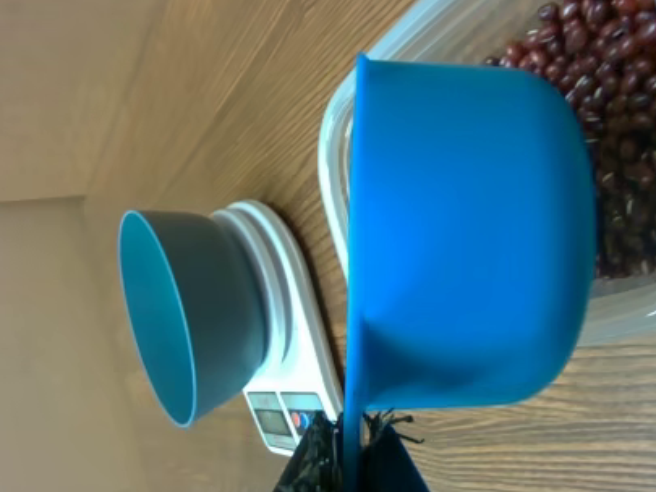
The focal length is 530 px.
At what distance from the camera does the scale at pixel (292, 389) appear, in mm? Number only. 413
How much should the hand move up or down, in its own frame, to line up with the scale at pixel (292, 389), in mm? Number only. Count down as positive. +196
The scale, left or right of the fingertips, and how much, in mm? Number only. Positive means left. +59
